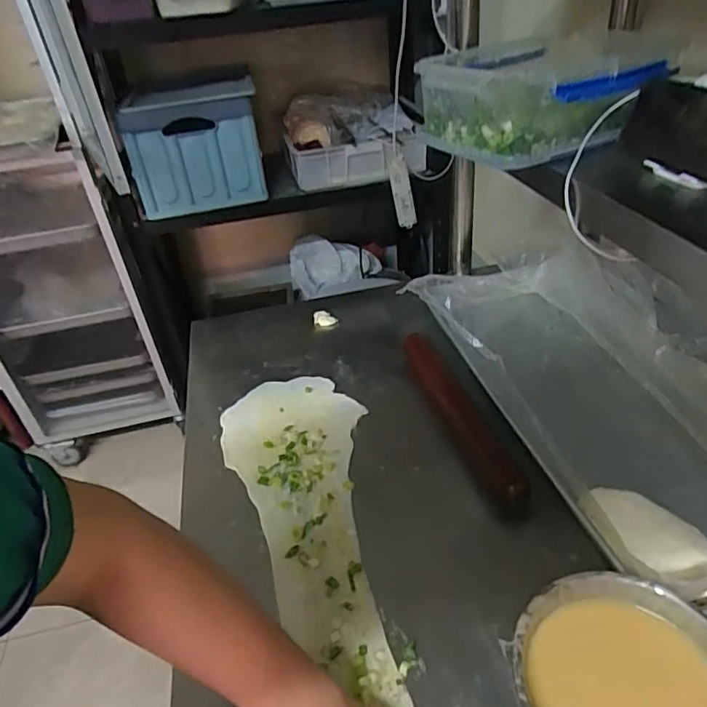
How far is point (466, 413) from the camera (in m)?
0.72
